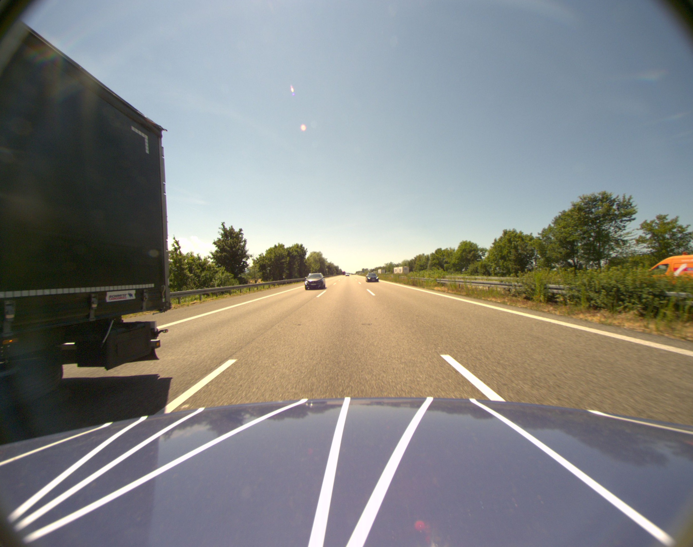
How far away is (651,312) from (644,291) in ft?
6.64

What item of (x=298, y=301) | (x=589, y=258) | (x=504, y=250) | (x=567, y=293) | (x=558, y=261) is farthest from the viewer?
(x=504, y=250)

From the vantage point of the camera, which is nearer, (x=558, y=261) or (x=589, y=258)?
(x=589, y=258)

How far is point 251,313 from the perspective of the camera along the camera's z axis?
10.6m

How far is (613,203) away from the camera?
2805cm

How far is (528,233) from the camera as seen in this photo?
46.4 metres

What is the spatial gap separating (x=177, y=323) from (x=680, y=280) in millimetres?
15530

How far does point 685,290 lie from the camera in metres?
5.90

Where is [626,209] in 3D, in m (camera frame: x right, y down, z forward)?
(31.89, -7.64, 27.85)

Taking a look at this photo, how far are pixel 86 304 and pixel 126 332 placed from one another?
1161 mm

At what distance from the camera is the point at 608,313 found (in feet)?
24.9

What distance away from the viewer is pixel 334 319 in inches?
347

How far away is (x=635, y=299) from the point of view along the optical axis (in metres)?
6.79

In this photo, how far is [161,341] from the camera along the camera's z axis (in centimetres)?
391

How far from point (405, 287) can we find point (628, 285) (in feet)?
56.5

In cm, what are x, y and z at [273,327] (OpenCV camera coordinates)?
(-235, 160, 764)

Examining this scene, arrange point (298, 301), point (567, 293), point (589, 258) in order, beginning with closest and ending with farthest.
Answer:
point (567, 293)
point (298, 301)
point (589, 258)

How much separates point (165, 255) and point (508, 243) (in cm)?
5513

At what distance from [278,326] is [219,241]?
2944 centimetres

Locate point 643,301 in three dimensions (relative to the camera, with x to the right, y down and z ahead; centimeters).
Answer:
(798, 70, 657)

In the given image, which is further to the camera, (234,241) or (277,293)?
(234,241)

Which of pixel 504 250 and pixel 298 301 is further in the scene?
pixel 504 250

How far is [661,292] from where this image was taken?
6.27m
